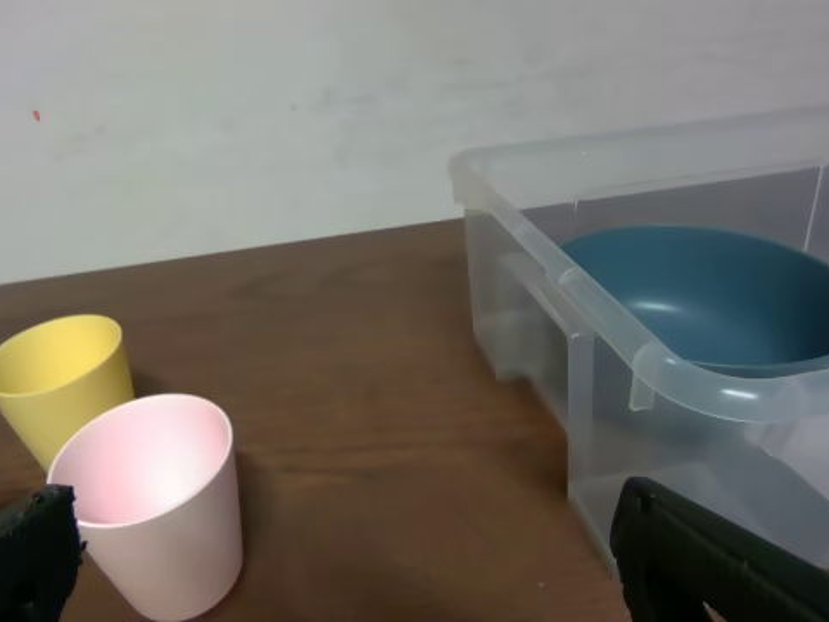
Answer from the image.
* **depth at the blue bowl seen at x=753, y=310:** 0.347 m
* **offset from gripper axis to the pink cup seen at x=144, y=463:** left: 0.093 m and down: 0.117 m
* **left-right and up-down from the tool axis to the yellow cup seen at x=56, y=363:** left: 0.170 m and down: 0.107 m
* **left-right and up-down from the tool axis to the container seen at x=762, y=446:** right: 0.144 m and down: 0.050 m
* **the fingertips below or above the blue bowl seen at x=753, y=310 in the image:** below
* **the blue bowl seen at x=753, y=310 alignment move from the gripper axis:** right: 0.263 m and down: 0.079 m
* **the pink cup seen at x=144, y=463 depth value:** 0.276 m
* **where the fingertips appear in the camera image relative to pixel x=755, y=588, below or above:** above
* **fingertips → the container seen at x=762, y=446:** 0.171 m
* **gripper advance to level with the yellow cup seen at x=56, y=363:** 0.223 m
